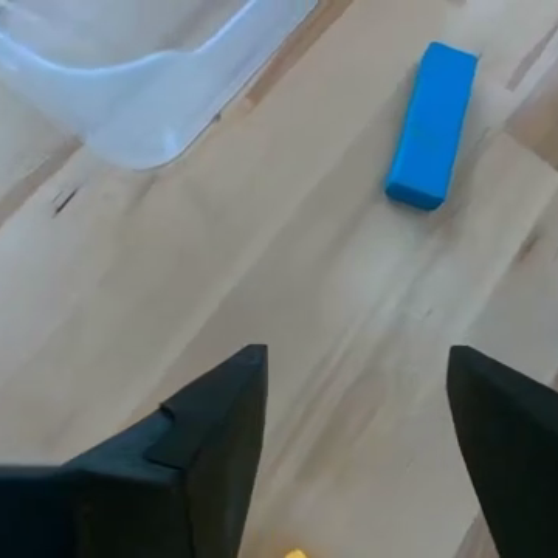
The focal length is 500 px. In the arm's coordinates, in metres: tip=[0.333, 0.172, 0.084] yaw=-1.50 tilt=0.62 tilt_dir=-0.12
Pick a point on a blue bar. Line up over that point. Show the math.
Blue bar: pixel (431, 126)
Where the gripper would land: (314, 391)
Offset right in the image ~ 0.049 m
Offset up in the image ~ 0.114 m
Image right, in the arm's axes = (cos(yaw), sin(yaw)) = (cos(-1.50), sin(-1.50)) = (0.071, -0.997)
Image up, in the arm's axes = (-sin(yaw), cos(yaw)) = (0.997, 0.071)
Move = offset right * image right + offset up * image up = 0.049 * (0.071, -0.997) + 0.114 * (0.997, 0.071) = (0.117, -0.041) m
Target = tip + move = (0.333, 0.172) + (0.117, -0.041) = (0.450, 0.131) m
Distance to move = sqrt(0.117**2 + (-0.041)**2) = 0.124 m
Lined up to begin with (within 0.02 m)? 0.124 >= 0.02, so no
